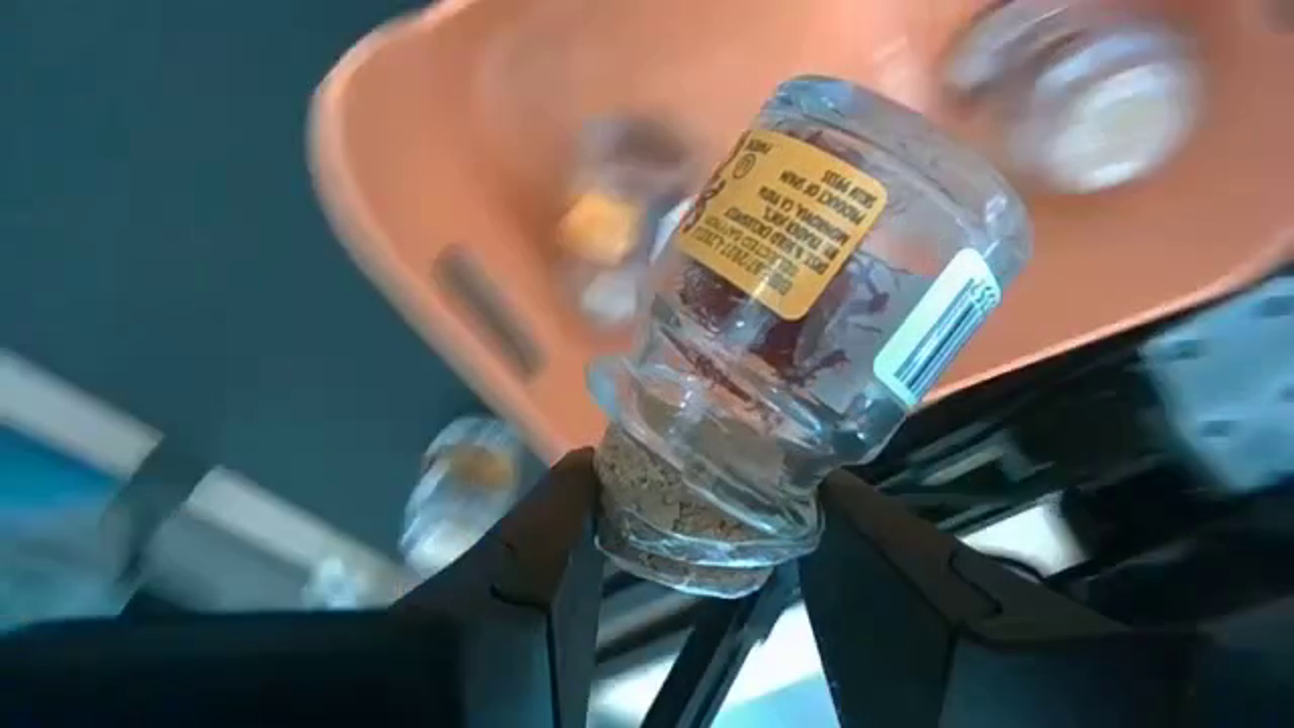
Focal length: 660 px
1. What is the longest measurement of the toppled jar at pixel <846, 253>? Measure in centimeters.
Roughly 7.0 cm
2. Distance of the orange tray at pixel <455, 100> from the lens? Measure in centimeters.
Roughly 18.8 cm
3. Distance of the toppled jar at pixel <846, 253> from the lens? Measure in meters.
Roughly 0.080 m
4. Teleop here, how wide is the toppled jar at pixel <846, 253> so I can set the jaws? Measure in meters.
Roughly 0.039 m
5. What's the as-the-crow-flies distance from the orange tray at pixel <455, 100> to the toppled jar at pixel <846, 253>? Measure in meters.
Roughly 0.148 m
